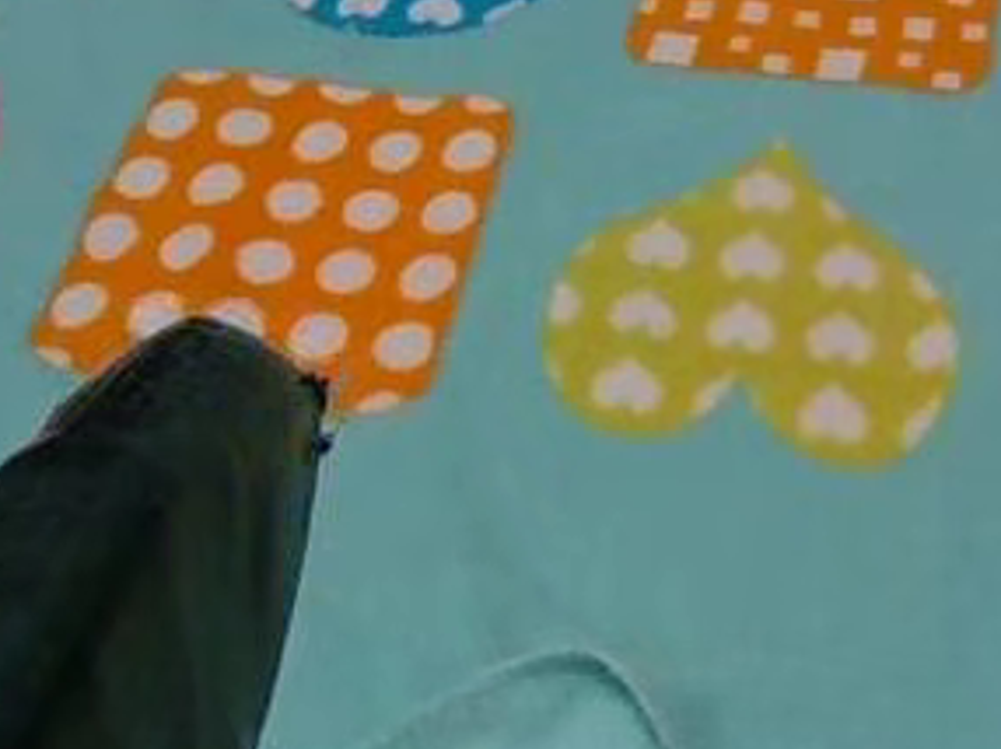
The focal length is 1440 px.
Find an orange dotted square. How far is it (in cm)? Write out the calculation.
Pixel: (299, 211)
Opposite edges: (91, 206), (472, 263)
Size in pixels = √((472 - 91)² + (263 - 206)²) = 385 px
Real size ≈ 13.4 cm
Depth = focal length × real size / size in pixels = 1440 × 13.4 / 385 = 50.1 cm
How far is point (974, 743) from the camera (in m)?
0.363
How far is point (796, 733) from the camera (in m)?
0.365
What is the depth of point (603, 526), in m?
0.403
